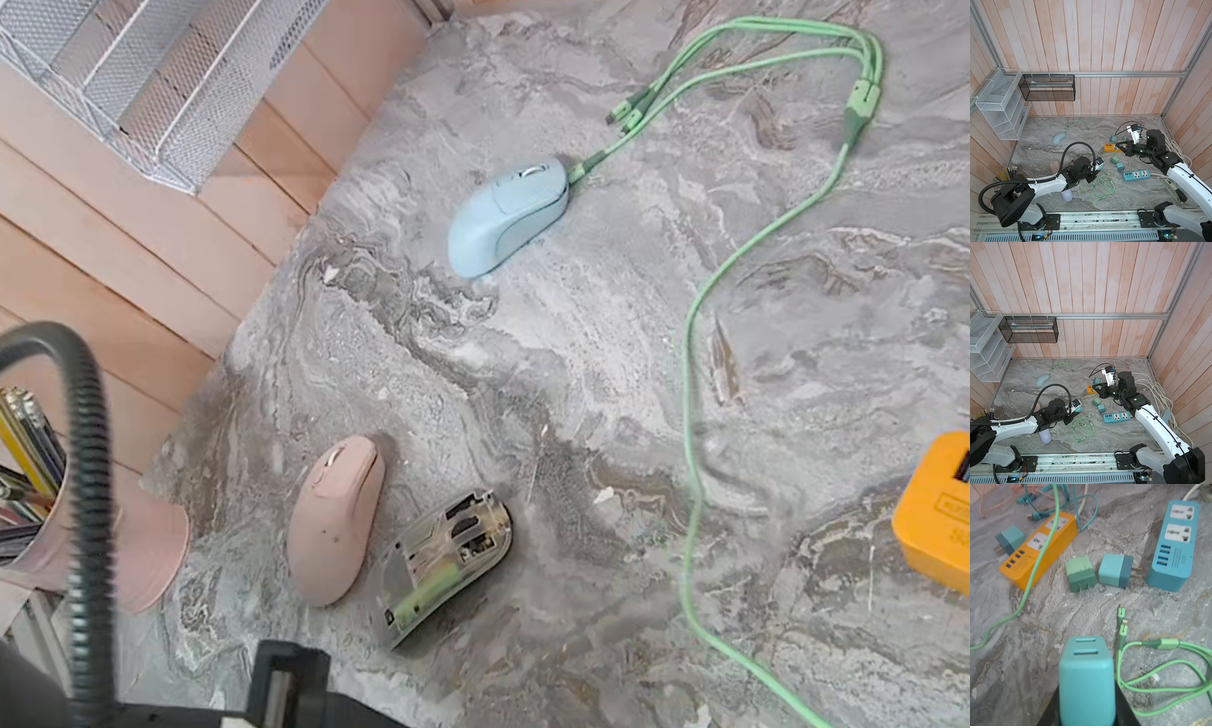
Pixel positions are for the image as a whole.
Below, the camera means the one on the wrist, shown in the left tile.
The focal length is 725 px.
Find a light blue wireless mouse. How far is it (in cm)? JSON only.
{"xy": [506, 217], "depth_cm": 52.7}
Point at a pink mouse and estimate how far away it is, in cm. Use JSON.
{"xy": [334, 517], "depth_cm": 48.0}
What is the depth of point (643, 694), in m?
0.34
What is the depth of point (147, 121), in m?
0.64
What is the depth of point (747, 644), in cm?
32.8
